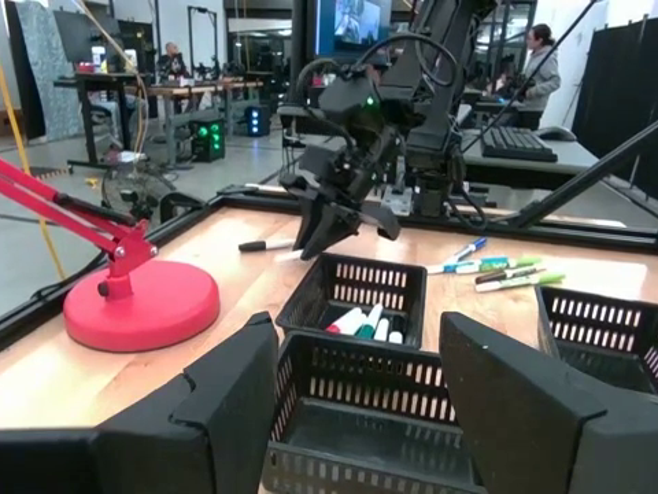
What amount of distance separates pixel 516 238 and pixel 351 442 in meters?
0.512

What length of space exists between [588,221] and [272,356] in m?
0.803

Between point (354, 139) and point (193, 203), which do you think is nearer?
point (354, 139)

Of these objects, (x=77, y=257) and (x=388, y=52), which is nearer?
(x=388, y=52)

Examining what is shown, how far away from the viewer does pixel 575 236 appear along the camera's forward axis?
695mm

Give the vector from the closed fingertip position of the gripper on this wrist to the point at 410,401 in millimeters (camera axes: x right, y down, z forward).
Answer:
(54, 95, 222)

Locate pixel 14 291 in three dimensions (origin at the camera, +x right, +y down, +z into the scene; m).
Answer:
(-1.526, 0.216, 2.078)

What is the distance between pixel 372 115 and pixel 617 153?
38.1 centimetres

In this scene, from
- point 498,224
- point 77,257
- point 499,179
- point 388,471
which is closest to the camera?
point 388,471

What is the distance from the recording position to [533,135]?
1.253 m

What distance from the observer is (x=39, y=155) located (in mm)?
3553

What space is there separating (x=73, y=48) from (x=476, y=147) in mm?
3584

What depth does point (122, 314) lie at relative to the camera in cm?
39.9

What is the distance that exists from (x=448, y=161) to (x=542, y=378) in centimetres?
68.8

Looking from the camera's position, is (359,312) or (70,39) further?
(70,39)

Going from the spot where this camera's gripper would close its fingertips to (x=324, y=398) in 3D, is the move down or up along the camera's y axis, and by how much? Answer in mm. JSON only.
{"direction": "down", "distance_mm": 98}

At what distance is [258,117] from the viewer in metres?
4.315

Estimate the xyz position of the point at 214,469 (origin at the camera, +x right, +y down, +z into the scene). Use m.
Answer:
(-0.016, 0.031, 0.060)

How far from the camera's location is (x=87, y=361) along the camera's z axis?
0.371 metres

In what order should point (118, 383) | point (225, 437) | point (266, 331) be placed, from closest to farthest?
point (225, 437)
point (266, 331)
point (118, 383)

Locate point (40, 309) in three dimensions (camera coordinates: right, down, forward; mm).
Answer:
(-282, 61, 421)

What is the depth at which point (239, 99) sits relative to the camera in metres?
4.317

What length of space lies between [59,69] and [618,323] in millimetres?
4244

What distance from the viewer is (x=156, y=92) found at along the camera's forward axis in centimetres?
321.0

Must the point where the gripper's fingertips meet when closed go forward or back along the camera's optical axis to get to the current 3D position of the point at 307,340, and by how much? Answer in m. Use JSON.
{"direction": "forward", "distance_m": 0.222}

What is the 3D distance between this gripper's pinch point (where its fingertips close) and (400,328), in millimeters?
340

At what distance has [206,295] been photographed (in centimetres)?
43.8
